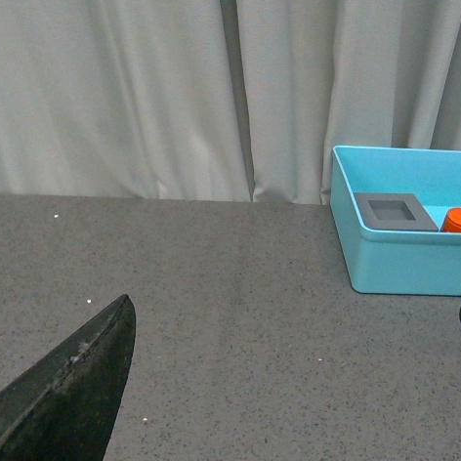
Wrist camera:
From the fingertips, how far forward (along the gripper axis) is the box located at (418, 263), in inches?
11.6

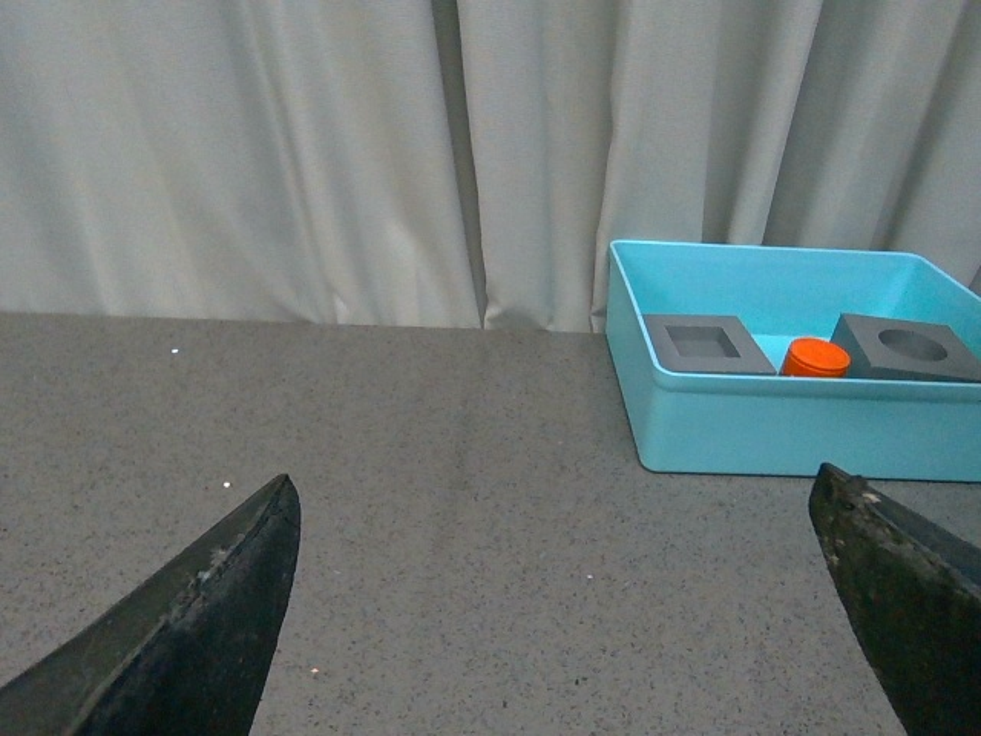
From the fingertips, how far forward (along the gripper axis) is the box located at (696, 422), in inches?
11.7

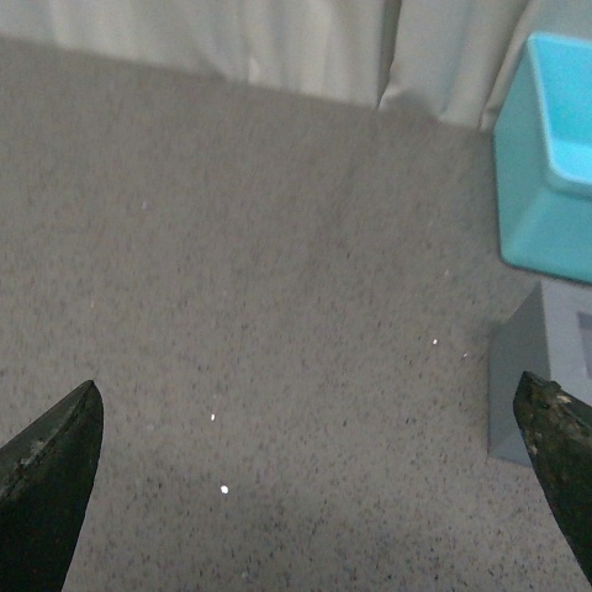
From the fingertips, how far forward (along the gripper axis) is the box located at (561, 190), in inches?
10.6

